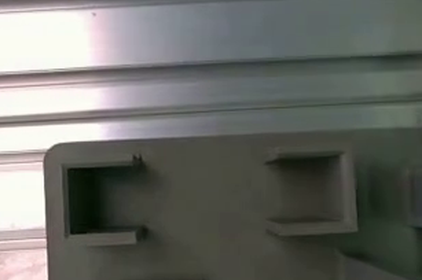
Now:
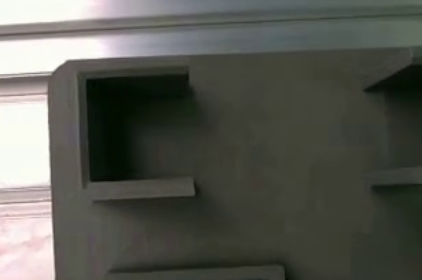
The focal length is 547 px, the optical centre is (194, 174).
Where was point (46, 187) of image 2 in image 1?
[43, 230]
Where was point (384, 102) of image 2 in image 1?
[278, 170]
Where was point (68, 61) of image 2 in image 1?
[58, 143]
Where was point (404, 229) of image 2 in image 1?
[292, 260]
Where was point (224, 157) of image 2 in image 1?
[166, 209]
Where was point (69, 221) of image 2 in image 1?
[59, 254]
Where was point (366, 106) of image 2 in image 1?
[265, 173]
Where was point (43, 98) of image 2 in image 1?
[41, 168]
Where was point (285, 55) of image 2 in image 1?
[208, 138]
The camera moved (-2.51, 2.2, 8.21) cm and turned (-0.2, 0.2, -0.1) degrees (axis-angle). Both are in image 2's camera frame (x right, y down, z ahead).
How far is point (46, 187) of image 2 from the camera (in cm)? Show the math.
Match in image 1: (43, 230)
Lens distortion: small
Without the rotation = (43, 230) rotated by (0.2, -0.2, 0.1) degrees = (41, 228)
Parallax in y = 228 - 187 = 41 px
Pixels from centre = 228 - 174 = 54 px
Depth = (focal length * move down - pixels from centre * move ahead) / parallax = (547 * 2.2 - 54 * 8.21) / 41 = (1203.4 - 443.34) / 41 = 760.06 / 41 = 18.5 cm
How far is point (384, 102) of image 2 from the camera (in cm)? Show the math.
Match in image 1: (278, 170)
Lens distortion: small
Without the rotation = (278, 170) rotated by (0.2, -0.2, 0.1) degrees = (276, 168)
Parallax in x = 276 - 384 = -108 px
Pixels from centre = 276 - 194 = 82 px
Depth = (focal length * move right - pixels from centre * move ahead) / parallax = (547 * (-2.51) - 82 * 8.21) / (-108) = (-1372.97 - 673.22) / (-108) = -2046.19 / (-108) = 18.9 cm
